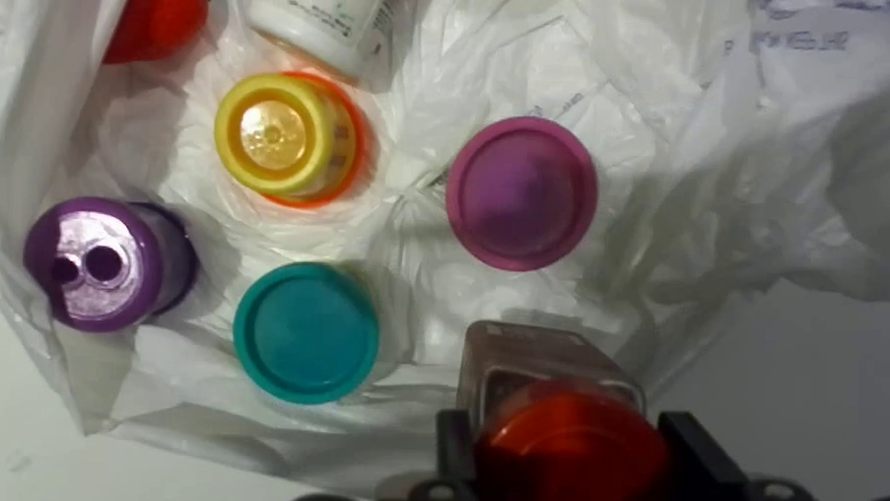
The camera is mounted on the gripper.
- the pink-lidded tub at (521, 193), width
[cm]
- Around 5.1 cm
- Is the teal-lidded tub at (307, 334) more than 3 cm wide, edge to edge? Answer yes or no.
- Yes
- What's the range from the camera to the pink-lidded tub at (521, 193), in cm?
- Around 24.6 cm
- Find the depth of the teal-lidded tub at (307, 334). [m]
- Around 0.255 m
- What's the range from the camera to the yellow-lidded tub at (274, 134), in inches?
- Around 9.2 in
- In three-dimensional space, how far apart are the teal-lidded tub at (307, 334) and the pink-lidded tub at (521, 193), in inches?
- Around 3.5 in
